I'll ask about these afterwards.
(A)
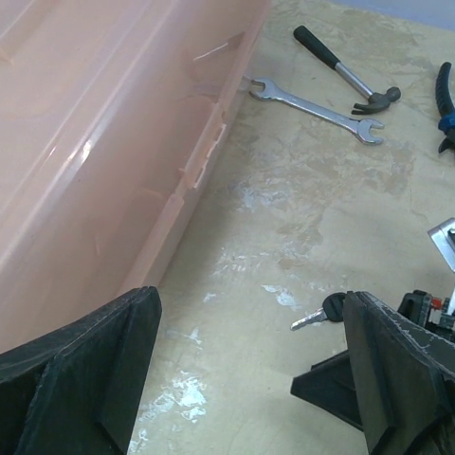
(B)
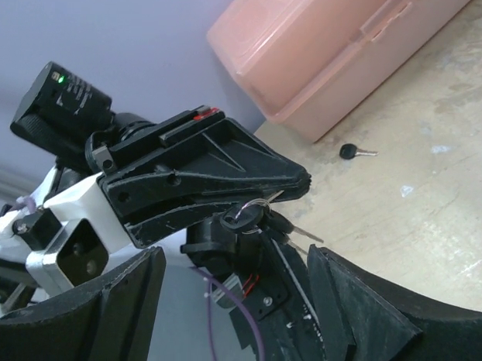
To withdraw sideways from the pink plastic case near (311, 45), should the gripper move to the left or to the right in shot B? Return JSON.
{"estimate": "left"}
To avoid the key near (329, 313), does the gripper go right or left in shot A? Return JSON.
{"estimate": "left"}
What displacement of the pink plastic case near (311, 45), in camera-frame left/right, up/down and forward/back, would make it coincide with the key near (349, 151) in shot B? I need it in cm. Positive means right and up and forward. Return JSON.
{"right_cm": 7.9, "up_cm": -13.9, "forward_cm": 8.1}
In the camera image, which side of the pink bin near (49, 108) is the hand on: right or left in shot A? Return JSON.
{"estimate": "right"}
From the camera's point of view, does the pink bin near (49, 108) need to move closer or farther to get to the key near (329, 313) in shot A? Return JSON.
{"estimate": "farther"}
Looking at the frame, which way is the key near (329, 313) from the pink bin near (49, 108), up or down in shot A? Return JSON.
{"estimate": "down"}
